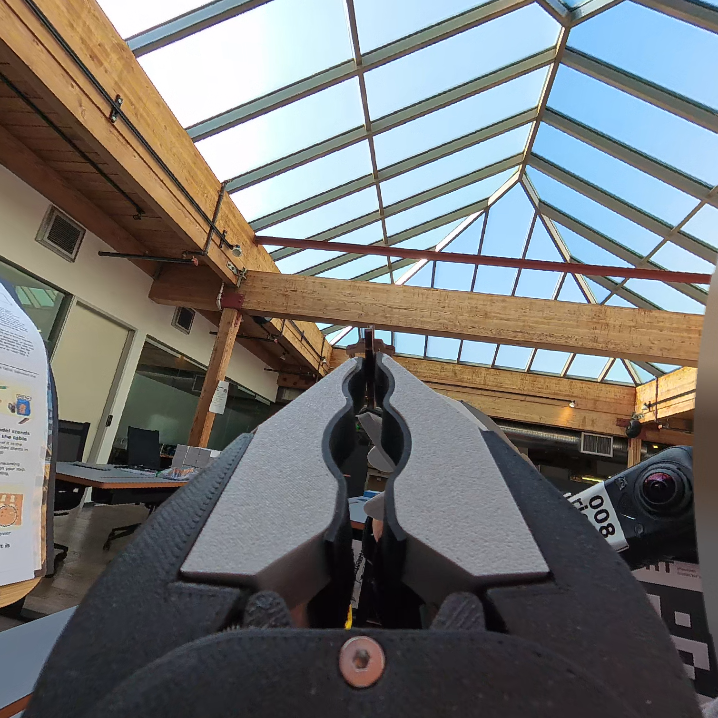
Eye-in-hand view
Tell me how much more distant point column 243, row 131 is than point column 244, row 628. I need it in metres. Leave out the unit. 4.43
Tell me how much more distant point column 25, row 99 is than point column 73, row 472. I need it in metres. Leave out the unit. 1.10
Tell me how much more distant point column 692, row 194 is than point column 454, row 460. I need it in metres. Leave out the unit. 4.77
